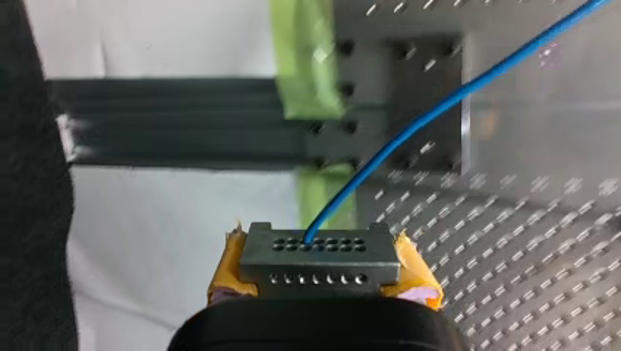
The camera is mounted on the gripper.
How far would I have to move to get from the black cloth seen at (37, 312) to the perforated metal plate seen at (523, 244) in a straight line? Around 53.3 cm, point to point.
